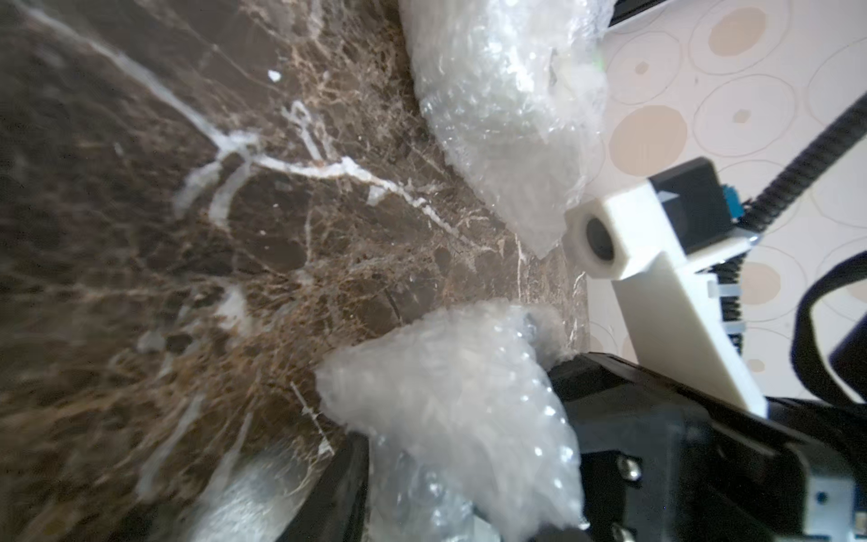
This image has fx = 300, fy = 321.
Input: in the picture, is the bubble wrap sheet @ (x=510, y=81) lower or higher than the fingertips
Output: higher
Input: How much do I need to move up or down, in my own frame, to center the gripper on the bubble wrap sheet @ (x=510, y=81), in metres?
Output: up: 0.096 m
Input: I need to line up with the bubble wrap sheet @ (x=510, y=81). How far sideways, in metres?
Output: right: 0.032 m
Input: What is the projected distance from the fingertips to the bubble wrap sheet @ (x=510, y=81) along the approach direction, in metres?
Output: 0.076 m
